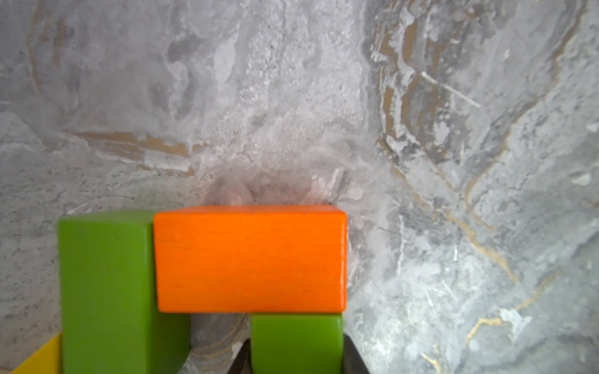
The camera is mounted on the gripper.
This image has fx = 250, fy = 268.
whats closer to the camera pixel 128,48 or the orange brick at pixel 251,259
The orange brick at pixel 251,259
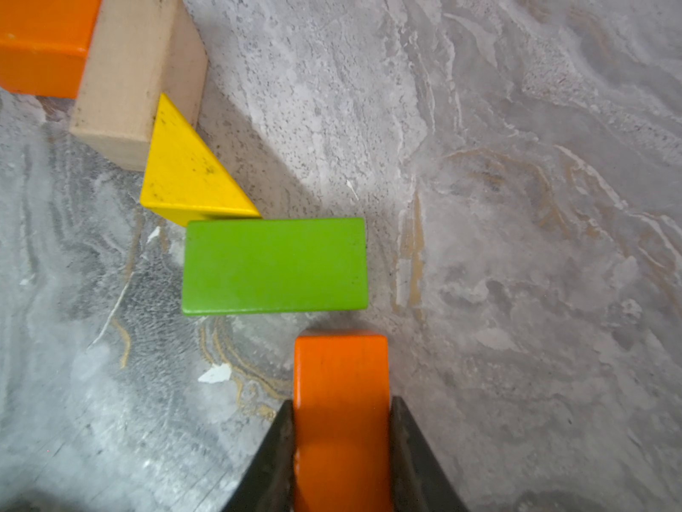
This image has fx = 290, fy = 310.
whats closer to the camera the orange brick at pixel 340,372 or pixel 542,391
The orange brick at pixel 340,372
